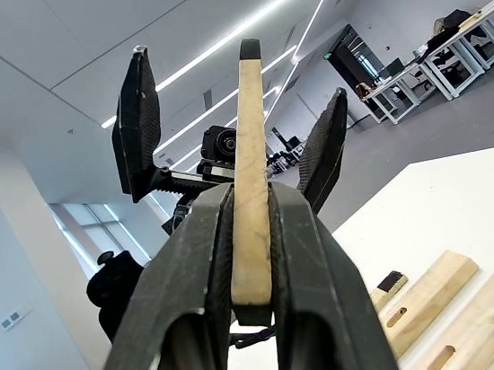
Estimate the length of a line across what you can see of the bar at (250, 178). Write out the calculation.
True size ≈ 1.1 cm
Opposite edges: (234, 178), (267, 178)
Size in pixels = 267 − 234 = 33 px
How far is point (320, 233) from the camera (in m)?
0.066
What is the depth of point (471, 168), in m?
0.500
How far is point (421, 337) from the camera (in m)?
0.287
